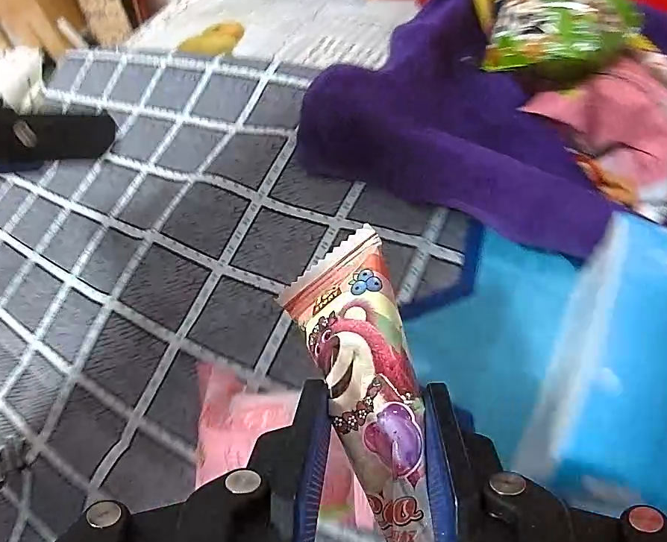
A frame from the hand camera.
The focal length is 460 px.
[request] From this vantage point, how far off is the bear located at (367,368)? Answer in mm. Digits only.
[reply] 112
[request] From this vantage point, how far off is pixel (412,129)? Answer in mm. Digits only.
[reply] 179
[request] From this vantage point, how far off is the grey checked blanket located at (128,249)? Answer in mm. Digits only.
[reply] 222
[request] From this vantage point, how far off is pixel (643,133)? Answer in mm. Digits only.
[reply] 143
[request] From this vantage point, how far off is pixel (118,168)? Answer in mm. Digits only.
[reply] 257
